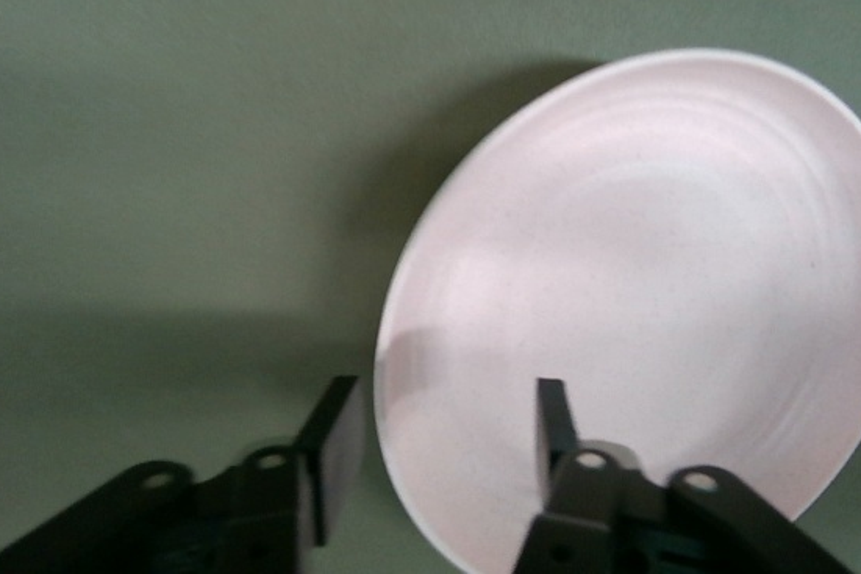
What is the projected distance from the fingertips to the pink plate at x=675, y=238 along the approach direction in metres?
0.048

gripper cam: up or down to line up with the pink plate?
up

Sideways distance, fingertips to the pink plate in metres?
right 0.076

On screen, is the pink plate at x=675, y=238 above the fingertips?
yes

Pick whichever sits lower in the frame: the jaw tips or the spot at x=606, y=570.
the spot at x=606, y=570

